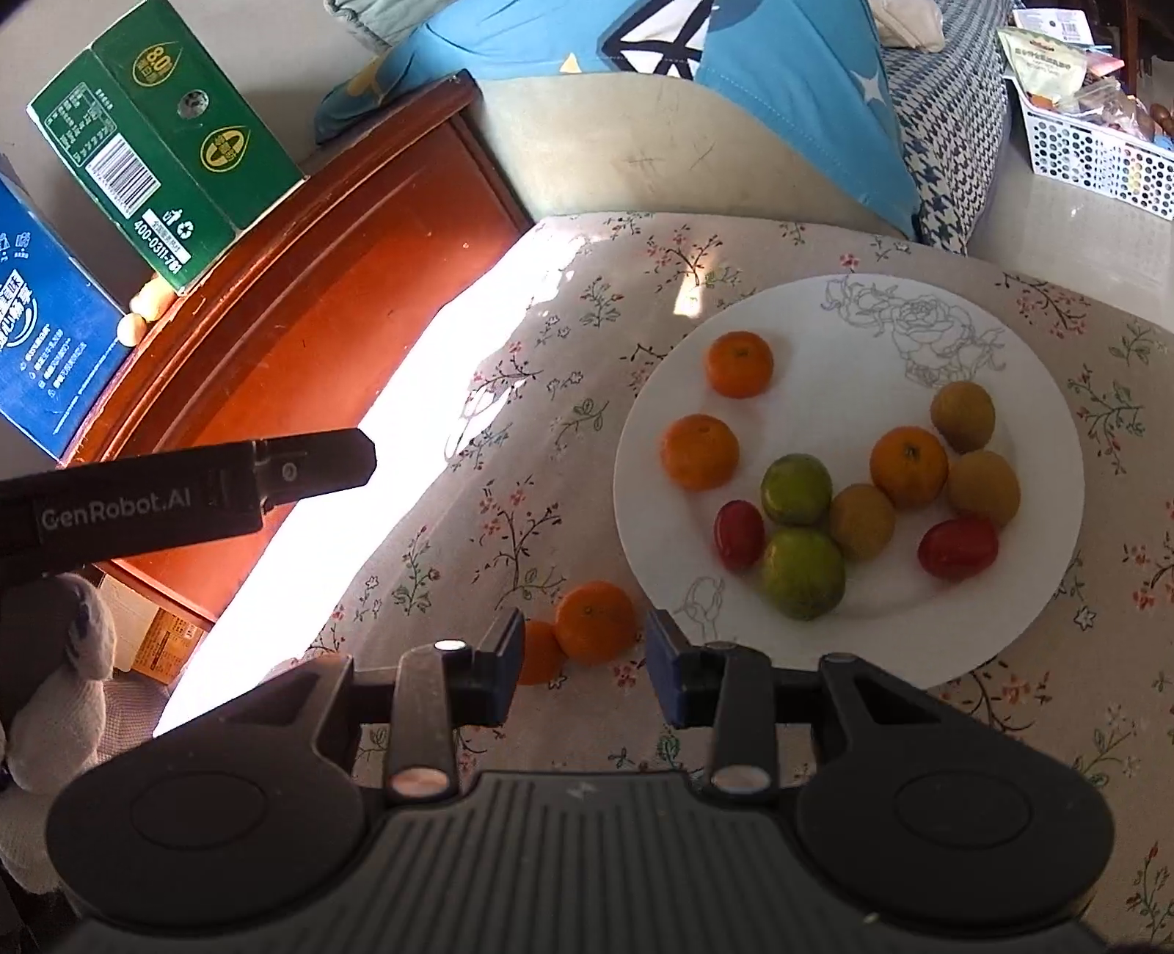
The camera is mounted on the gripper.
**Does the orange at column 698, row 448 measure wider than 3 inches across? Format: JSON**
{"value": false}

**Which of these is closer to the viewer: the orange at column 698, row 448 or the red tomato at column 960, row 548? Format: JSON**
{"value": "red tomato"}

